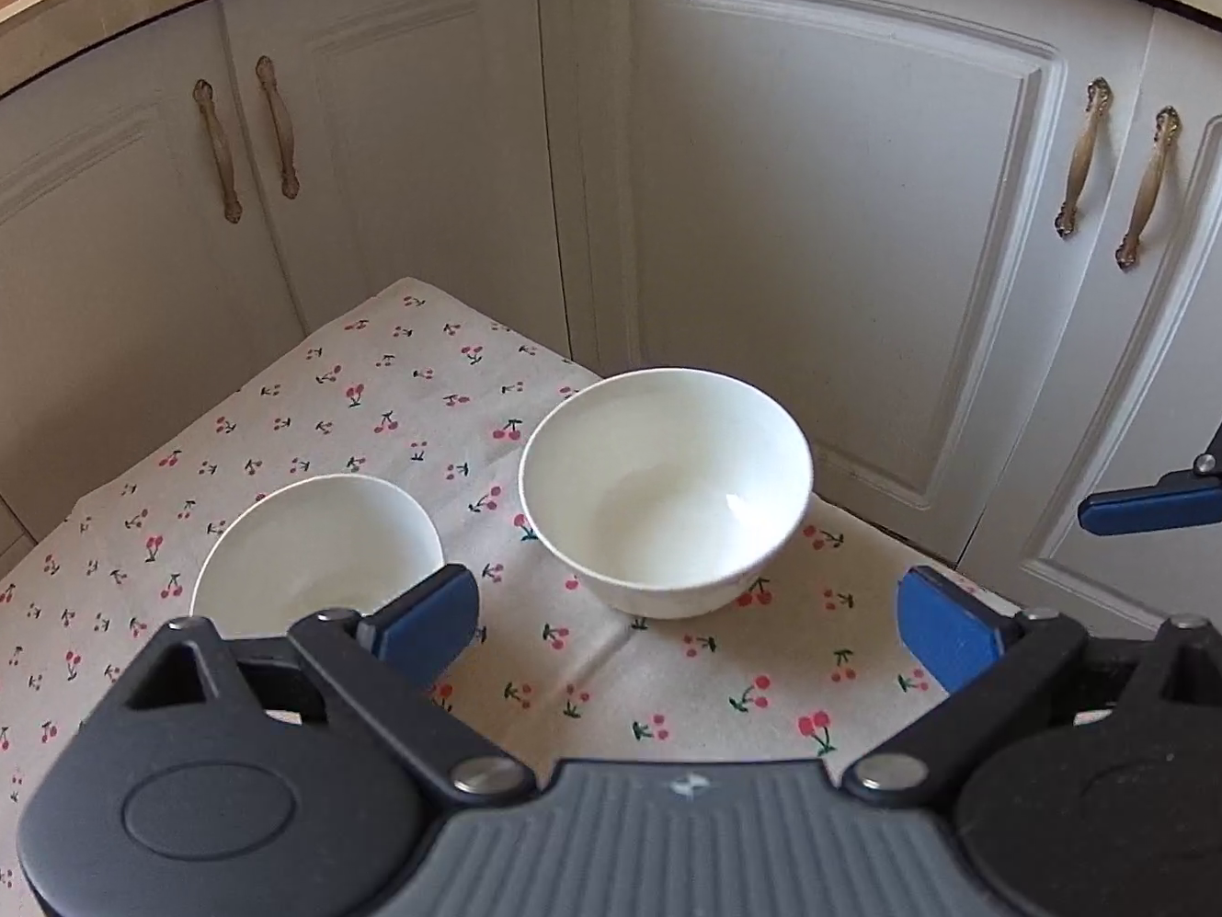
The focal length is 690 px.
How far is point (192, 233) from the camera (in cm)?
48.3
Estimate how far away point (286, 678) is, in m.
0.084
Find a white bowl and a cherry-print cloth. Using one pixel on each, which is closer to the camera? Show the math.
White bowl: at (663, 484), depth ≈ 31.3 cm
Cherry-print cloth: at (418, 393), depth ≈ 36.2 cm
Depths: 31.3 < 36.2
Closer: white bowl
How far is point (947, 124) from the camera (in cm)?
51.7
